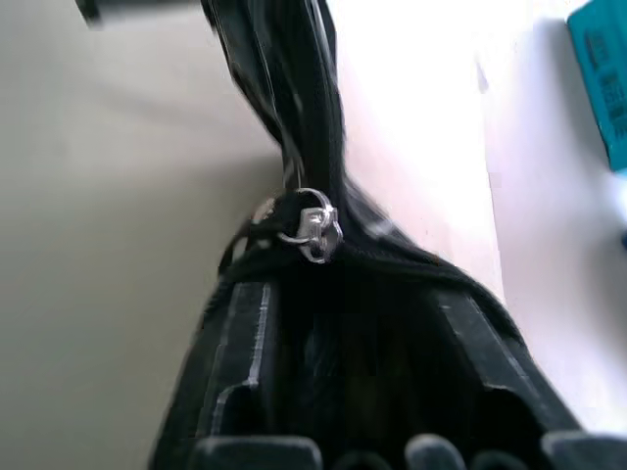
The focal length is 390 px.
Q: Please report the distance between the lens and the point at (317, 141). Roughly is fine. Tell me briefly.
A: Close to 9 centimeters.
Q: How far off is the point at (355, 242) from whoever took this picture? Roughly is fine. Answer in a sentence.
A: Its depth is about 8 centimeters.
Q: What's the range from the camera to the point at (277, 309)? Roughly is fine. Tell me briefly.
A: About 7 centimeters from the camera.
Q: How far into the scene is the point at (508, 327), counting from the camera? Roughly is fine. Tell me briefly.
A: Maybe 6 centimeters.
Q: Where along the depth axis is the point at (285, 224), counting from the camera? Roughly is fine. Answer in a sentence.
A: It's roughly 8 centimeters from the lens.
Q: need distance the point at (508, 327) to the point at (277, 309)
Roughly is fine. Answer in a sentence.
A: The distance is about 4 centimeters.
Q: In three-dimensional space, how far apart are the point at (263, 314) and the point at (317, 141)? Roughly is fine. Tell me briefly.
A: Somewhere around 4 centimeters.
